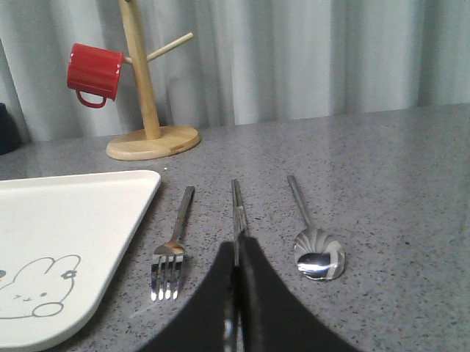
Query: To withdraw sideways from the spoon at (x=319, y=254), should the gripper move to the left or to the right?
Result: Left.
Query: Does the fork handle at (x=189, y=190) have to be pushed rightward to align with the gripper, assuming the gripper remains in place? Write 1 for yes and 0 for no.
Result: 1
Query: Someone wants to drag the spoon at (x=319, y=254) to the tray at (x=69, y=226). Do they drag it right or left in the picture?
Result: Left.
Query: moving the gripper right: does that increase its distance from the slim handle at (x=291, y=179)? Write 1 for yes and 0 for no.
Result: 0
Query: Quick one: in the image, is the spoon at (x=319, y=254) down or up from the slim handle at (x=291, y=179)?
Result: Down.
